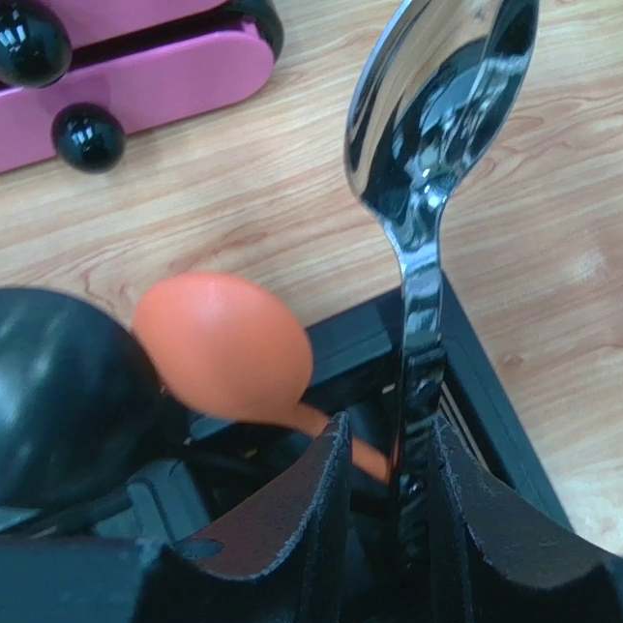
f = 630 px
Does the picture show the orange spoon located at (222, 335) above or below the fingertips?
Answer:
above
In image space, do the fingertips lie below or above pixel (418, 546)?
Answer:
above
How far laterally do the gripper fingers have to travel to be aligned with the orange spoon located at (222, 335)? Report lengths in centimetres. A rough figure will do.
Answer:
4cm left
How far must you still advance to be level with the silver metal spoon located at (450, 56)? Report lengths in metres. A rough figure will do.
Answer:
0.04m
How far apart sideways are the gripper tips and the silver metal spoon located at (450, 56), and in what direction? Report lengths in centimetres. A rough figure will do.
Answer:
1cm right
